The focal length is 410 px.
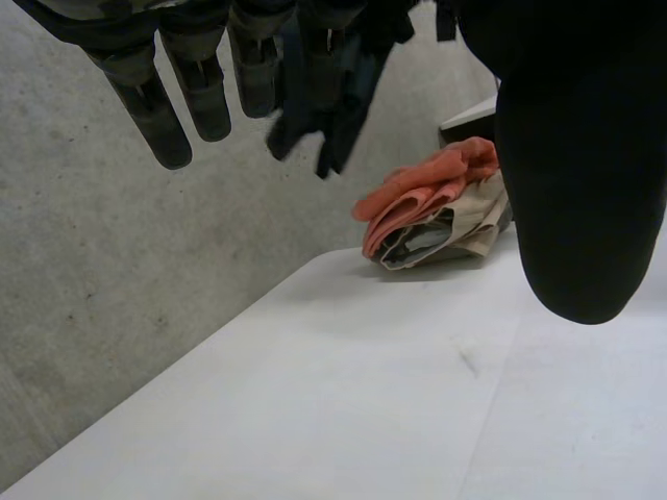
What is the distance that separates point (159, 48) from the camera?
0.742 metres

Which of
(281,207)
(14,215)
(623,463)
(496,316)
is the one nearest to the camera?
(623,463)

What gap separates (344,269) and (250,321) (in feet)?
0.700

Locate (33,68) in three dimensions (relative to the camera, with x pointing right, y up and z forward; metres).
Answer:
(-0.435, 0.268, 0.586)

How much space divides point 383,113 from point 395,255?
84.9 cm

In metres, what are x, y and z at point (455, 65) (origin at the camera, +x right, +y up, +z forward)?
(0.596, 0.926, 1.996)

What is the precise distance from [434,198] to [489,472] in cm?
38.2

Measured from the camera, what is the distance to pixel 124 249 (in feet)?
2.162

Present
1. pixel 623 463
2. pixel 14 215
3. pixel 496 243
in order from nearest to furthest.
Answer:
pixel 623 463
pixel 14 215
pixel 496 243

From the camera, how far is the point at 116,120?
0.671 meters

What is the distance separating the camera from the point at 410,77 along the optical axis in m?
1.565

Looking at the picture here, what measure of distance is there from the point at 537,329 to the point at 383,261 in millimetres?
302

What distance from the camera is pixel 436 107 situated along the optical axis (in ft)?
5.702

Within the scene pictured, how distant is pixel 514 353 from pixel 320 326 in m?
0.294

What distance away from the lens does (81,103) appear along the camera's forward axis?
632 millimetres

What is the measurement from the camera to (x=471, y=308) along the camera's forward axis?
50.6cm

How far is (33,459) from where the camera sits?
1.761ft

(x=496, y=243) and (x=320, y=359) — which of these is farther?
(x=496, y=243)

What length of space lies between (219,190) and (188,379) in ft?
1.241

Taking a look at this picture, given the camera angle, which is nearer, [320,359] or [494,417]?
[494,417]

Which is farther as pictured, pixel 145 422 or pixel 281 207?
pixel 281 207

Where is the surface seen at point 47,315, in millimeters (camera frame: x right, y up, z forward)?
(-401, -86, 566)

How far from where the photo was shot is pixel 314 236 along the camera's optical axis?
3.381 ft
